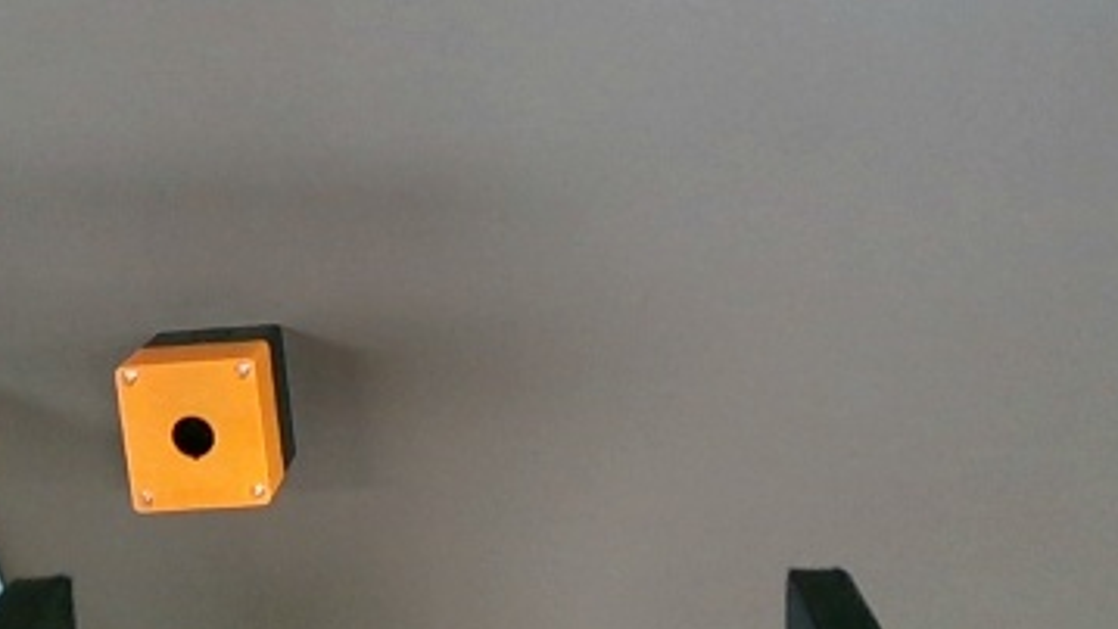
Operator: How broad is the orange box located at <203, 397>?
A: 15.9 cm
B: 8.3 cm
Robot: B
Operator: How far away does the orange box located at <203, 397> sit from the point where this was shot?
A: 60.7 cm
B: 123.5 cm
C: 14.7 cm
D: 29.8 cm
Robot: A
